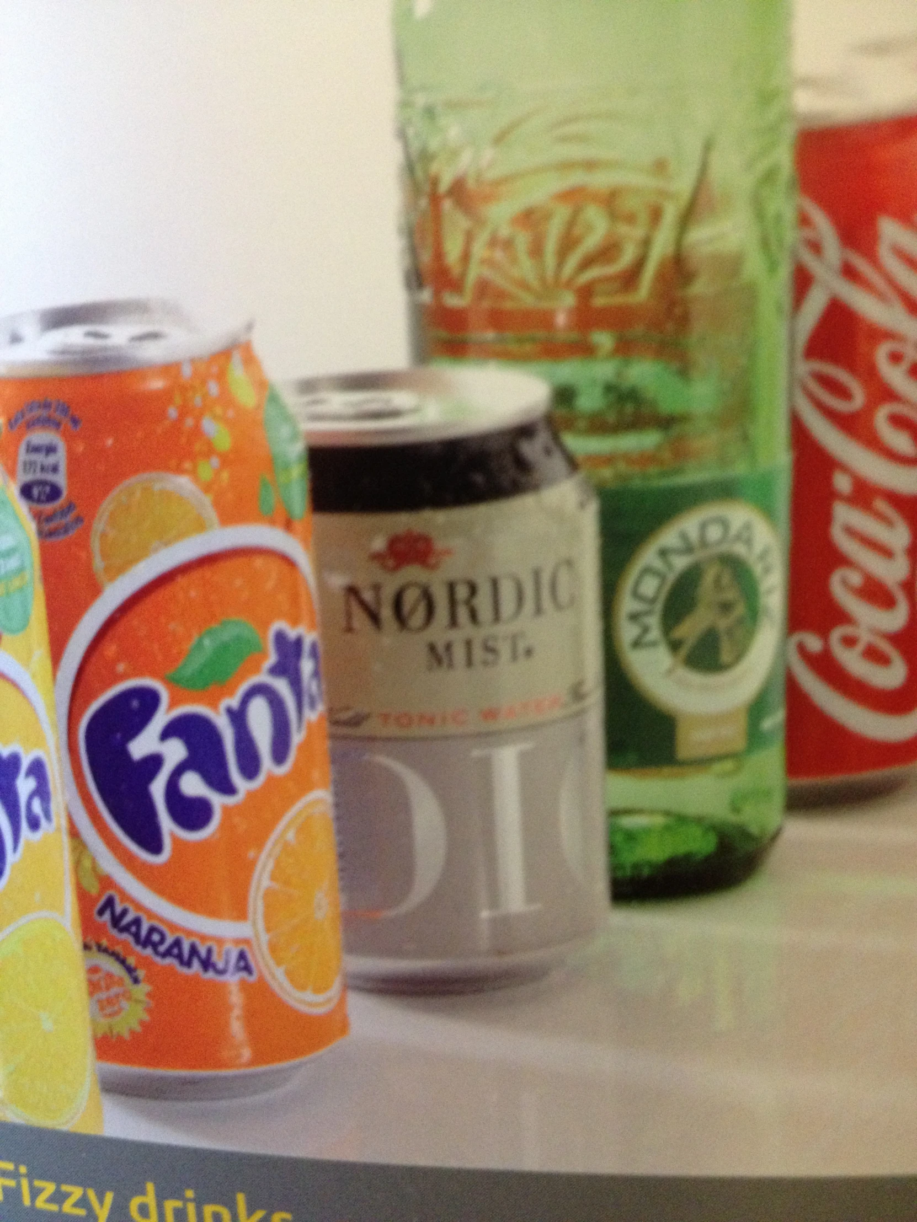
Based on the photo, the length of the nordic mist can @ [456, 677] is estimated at 5 inches.
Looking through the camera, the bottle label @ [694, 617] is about 22 inches away.
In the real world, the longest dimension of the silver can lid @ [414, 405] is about 2 inches.
